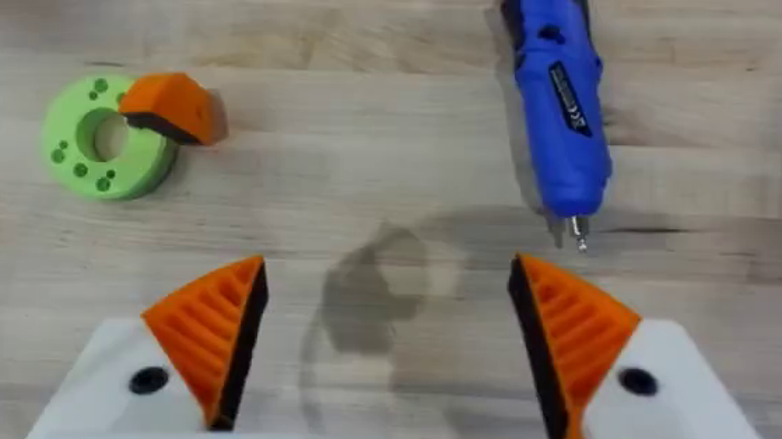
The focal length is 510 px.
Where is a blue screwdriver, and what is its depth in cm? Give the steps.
Pixel: (547, 23)
Endpoints: (527, 129), (600, 115)
Apparent size = √((600 - 527)² + (129 - 115)²) = 74 px
Actual size ≈ 4.4 cm
Distance from the camera = focal length · actual size / apparent size = 510 · 4.4 / 74 = 30.3 cm
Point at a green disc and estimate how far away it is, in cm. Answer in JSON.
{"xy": [121, 176], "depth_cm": 35.3}
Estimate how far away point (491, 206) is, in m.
0.36
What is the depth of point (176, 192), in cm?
37.1
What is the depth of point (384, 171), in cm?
36.3
